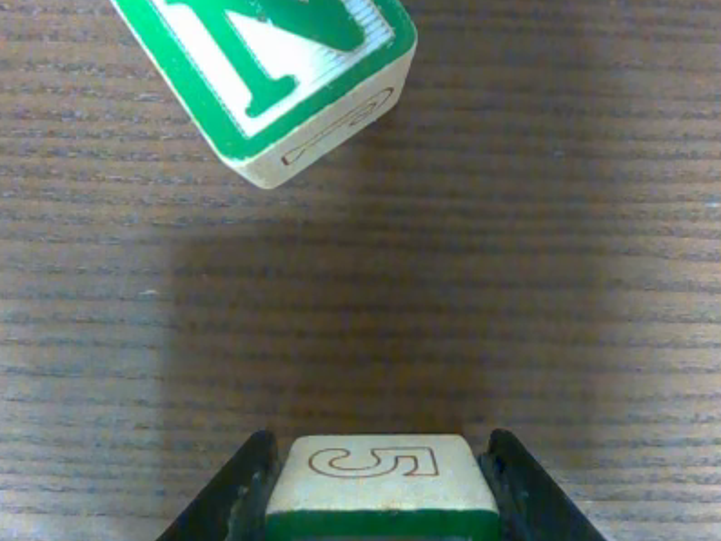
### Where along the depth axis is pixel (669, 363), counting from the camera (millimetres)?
105 mm or so.

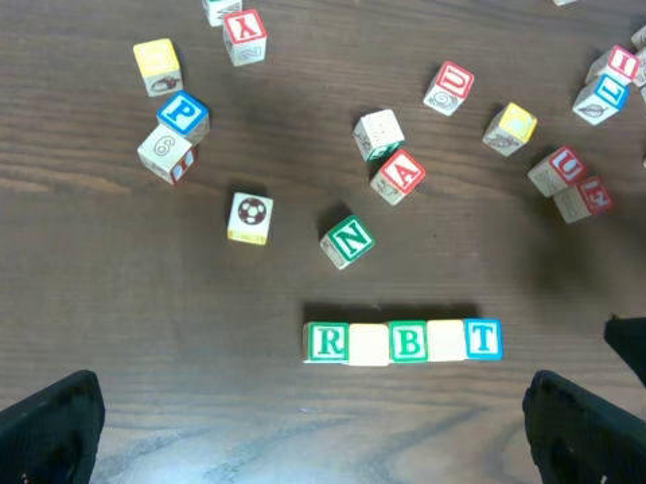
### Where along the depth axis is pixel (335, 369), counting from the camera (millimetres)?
342 mm or so.

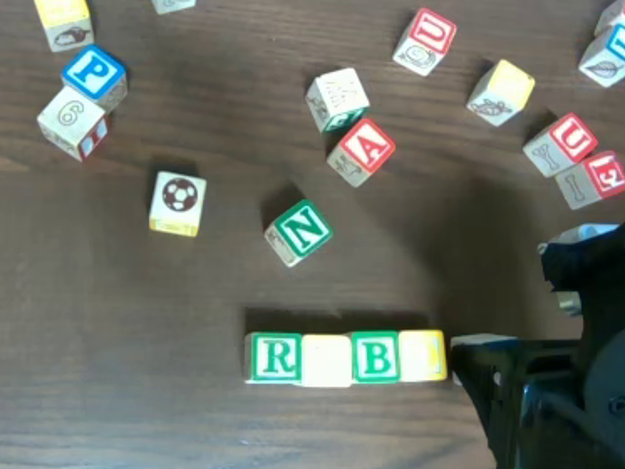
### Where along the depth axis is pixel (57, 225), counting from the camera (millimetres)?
328 mm or so.

